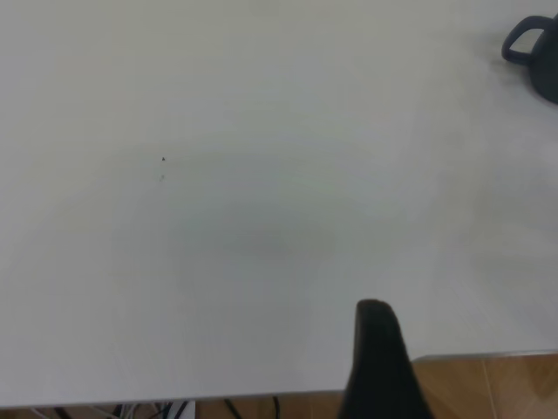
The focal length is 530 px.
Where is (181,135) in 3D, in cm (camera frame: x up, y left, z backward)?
(8.4, 10.8, -56.0)

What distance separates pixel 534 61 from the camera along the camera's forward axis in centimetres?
56.1

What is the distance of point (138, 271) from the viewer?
49.9 centimetres

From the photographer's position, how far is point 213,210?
1.720 feet

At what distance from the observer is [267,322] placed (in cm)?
47.8

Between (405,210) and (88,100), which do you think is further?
(88,100)

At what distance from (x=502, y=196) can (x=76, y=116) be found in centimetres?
44.5

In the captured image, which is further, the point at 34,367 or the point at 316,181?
the point at 316,181

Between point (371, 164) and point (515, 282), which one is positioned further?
point (371, 164)

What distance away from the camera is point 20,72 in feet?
1.95

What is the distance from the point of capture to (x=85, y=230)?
1.693 ft

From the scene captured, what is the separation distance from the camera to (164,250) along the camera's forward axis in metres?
0.51

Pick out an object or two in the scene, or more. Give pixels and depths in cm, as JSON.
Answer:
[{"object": "cup", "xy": [536, 52], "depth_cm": 55.6}]

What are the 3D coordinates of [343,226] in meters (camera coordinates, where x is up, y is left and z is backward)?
(-0.010, -0.056, -0.517)

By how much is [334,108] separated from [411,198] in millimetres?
130

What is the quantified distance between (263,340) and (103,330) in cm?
14.2

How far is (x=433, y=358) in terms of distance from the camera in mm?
465

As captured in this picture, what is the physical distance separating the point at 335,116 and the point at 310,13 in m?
0.15
